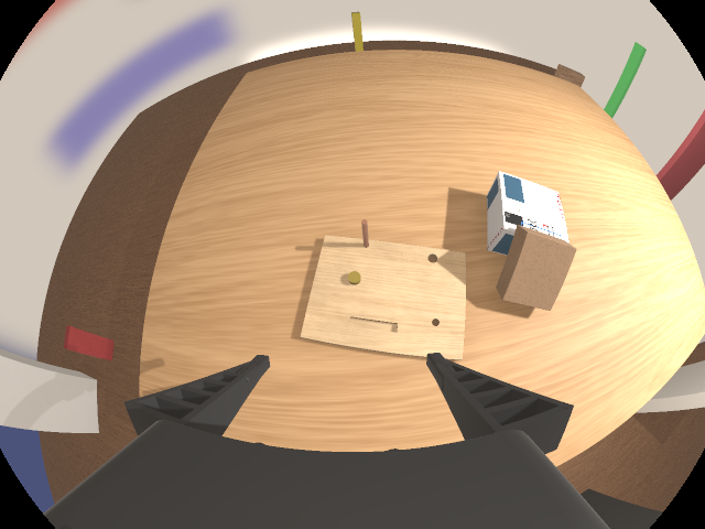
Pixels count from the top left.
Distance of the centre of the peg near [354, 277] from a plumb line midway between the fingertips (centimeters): 10.1 cm
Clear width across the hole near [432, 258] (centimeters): 1.3 cm
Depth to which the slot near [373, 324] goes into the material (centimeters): 0.5 cm
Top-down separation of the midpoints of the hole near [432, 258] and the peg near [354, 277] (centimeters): 10.0 cm
